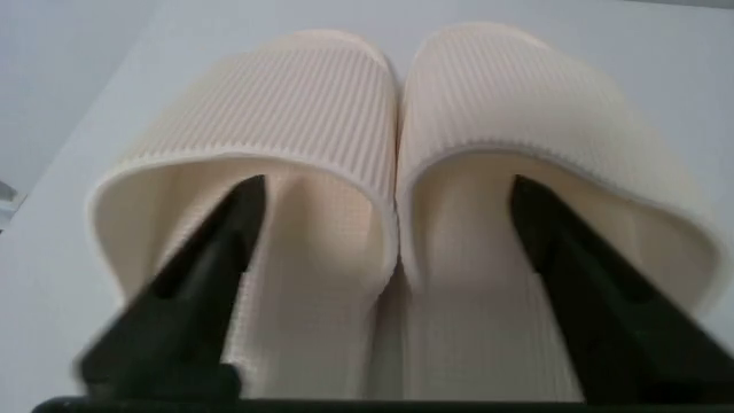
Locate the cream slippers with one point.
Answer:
(310, 126)

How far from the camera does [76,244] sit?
155 millimetres

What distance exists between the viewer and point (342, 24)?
0.755 ft

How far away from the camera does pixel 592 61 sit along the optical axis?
0.214 metres
